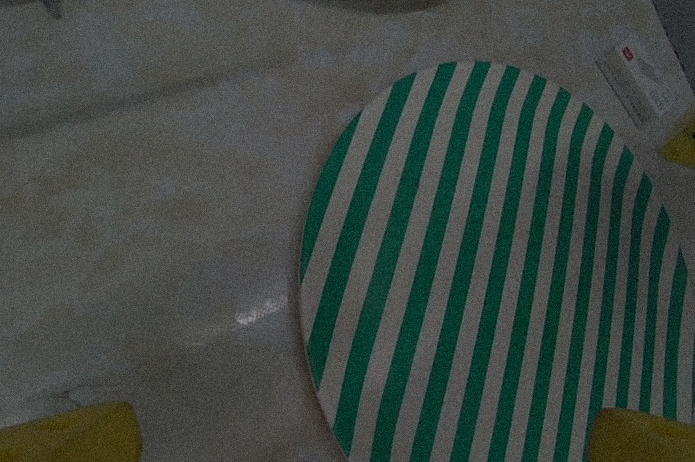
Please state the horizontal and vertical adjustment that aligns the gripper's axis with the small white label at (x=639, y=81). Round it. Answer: Slide 18 centimetres right and 5 centimetres up.
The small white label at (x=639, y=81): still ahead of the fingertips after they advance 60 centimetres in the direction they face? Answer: Nope.
